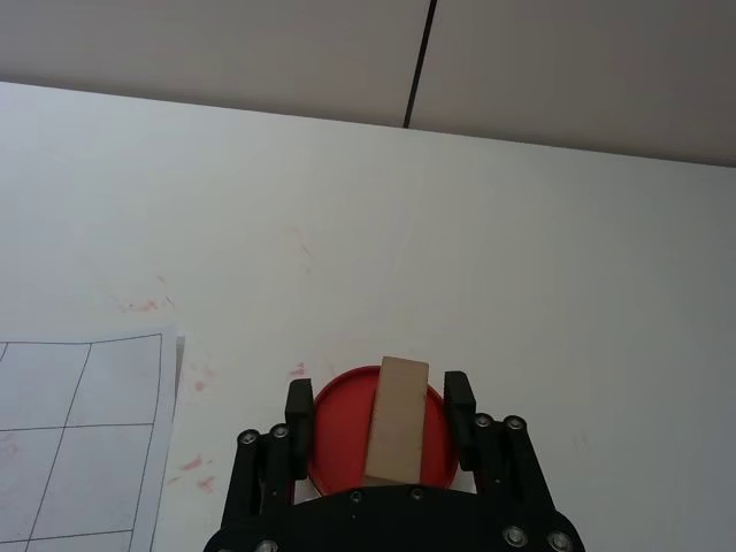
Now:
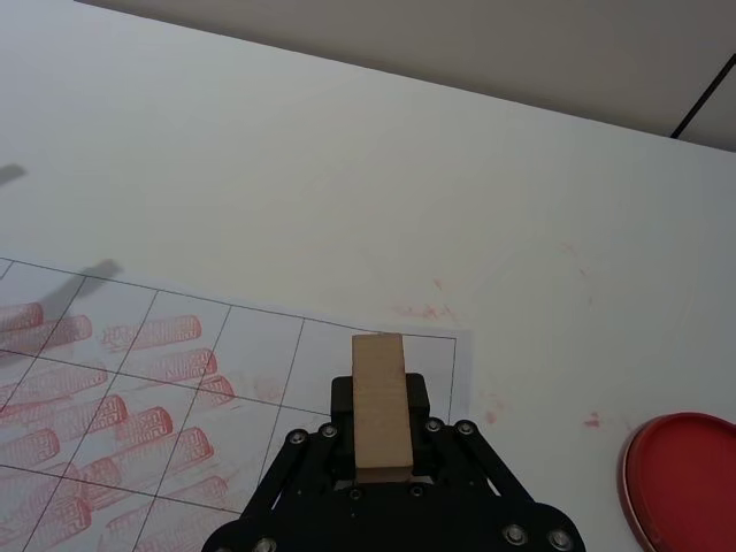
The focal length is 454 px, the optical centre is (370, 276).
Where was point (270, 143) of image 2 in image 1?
[26, 199]
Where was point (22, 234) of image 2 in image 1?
out of view
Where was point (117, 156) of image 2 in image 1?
out of view
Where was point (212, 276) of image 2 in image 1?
out of view
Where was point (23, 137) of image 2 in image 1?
out of view
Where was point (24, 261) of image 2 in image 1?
out of view
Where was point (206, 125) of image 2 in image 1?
out of view
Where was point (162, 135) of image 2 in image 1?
out of view
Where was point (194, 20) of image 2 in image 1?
out of view
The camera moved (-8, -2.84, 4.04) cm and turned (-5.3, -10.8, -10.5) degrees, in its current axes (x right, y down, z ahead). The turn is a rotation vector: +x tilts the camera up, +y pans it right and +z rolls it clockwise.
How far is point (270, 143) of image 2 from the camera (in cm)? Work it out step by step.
In image 1: (26, 199)
Lens distortion: small
Without the rotation = (26, 199) rotated by (5.3, 10.8, 10.5) degrees = (159, 117)
Disparity in x = 159 - 270 = -111 px
Pixels from centre = 159 - 370 = -211 px
Depth = (focal length * move right - pixels from centre * move ahead) / disparity = (454 * (-8) - (-211) * 4.04) / (-111) = (-3632 - (-852.44)) / (-111) = -2779.56 / (-111) = 25.0 cm
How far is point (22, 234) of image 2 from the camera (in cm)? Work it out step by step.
In image 1: out of view, so can't triangulate
Depth: about 21.0 cm
